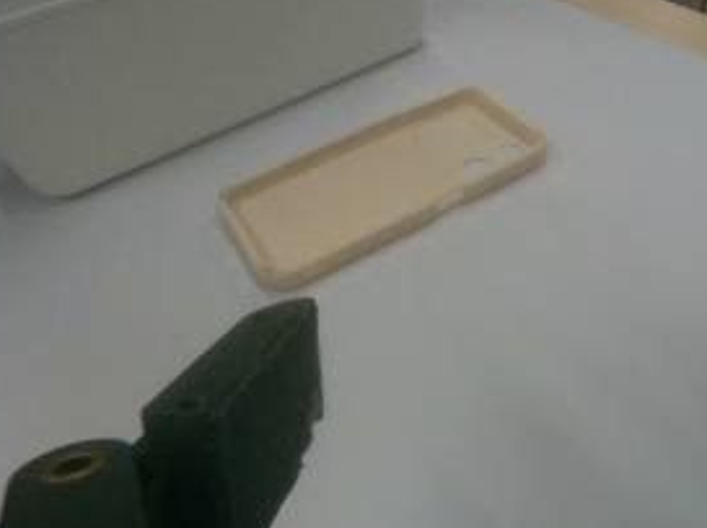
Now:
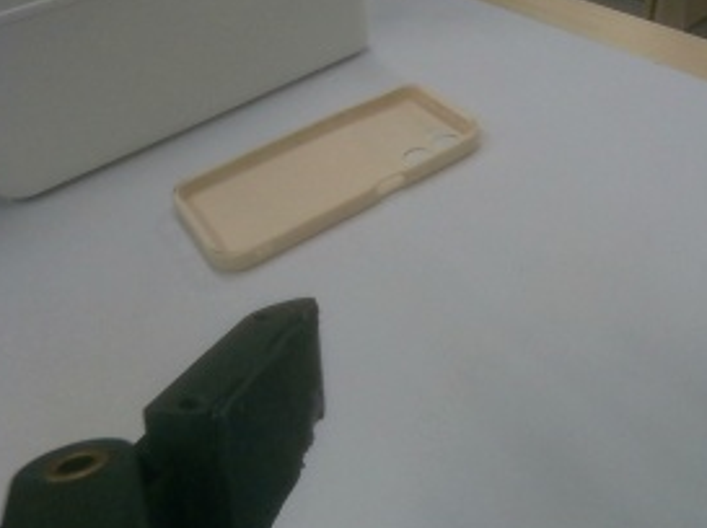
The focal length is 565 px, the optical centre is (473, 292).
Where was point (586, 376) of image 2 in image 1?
[669, 437]
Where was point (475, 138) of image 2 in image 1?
[542, 151]
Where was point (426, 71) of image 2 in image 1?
[486, 71]
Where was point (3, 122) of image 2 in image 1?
[47, 118]
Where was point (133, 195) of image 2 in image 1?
[177, 197]
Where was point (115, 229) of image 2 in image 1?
[157, 234]
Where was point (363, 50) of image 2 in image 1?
[420, 45]
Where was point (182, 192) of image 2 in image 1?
[228, 199]
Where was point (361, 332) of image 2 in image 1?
[418, 369]
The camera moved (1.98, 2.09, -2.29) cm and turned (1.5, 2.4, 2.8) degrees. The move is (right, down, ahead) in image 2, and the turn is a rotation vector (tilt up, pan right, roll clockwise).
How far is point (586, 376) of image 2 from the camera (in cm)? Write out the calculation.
In image 1: (669, 437)
Lens distortion: small
With the camera's turn undone = (669, 437) rotated by (-1.5, -2.4, -2.8) degrees = (651, 442)
Shift in y = 442 - 376 = 66 px
Pixels from centre = 442 - 292 = 150 px
Depth = (focal length * move down - pixels from centre * move ahead) / shift = (565 * 2.09 - 150 * (-2.29)) / 66 = (1180.85 - (-343.5)) / 66 = 1524.35 / 66 = 23.1 cm
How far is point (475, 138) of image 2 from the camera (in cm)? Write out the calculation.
In image 1: (542, 151)
Lens distortion: small
With the camera's turn undone = (542, 151) rotated by (-1.5, -2.4, -2.8) degrees = (511, 165)
Shift in x = 511 - 475 = 36 px
Pixels from centre = 511 - 473 = 38 px
Depth = (focal length * move right - pixels from centre * move ahead) / shift = (565 * 1.98 - 38 * (-2.29)) / 36 = (1118.7 - (-87.02)) / 36 = 1205.72 / 36 = 33.5 cm
